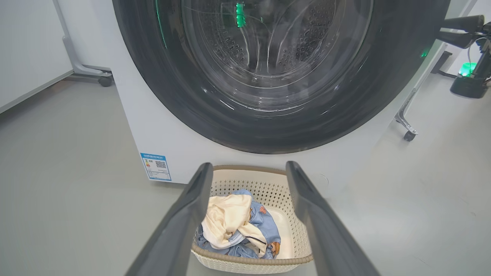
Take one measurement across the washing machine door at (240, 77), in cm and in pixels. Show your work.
Physical size ≈ 45.4 cm
Opposite edges: (142, 77), (412, 77)
Apparent size = 412 - 142 = 270 px
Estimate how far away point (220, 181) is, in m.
0.496
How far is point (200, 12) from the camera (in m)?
0.300
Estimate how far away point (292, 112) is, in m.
0.376
